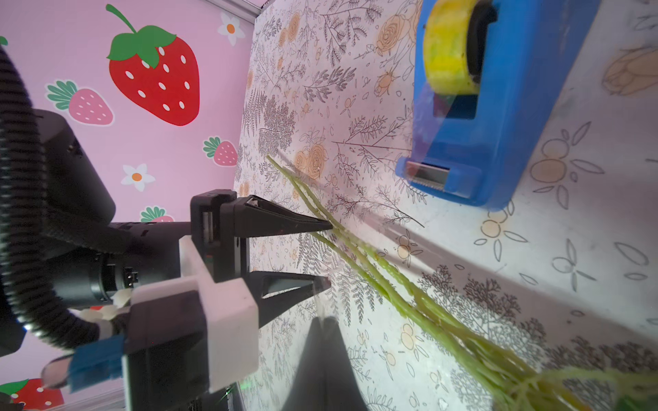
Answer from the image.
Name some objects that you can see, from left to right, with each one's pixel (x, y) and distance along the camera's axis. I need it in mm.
yellow tape roll: [447, 72], 102 mm
blue tape dispenser: [490, 76], 99 mm

